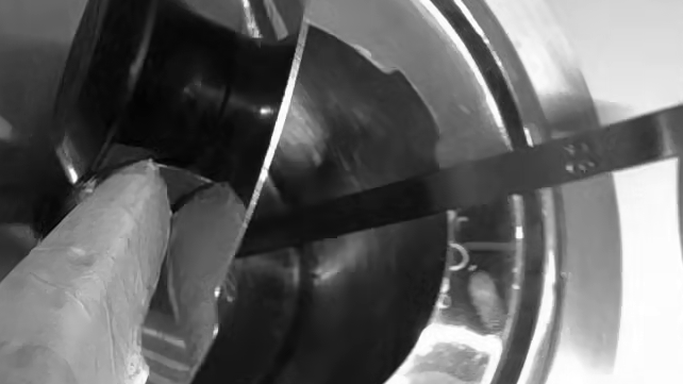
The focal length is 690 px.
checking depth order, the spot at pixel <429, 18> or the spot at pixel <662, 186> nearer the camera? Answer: the spot at pixel <429, 18>
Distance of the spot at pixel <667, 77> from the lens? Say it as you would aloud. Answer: thirteen inches
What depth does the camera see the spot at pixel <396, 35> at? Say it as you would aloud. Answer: ten inches
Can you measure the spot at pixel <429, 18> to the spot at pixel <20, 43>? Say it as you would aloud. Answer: six inches
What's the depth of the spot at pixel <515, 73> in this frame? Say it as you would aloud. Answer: eleven inches
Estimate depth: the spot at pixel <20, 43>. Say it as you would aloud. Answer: eight inches
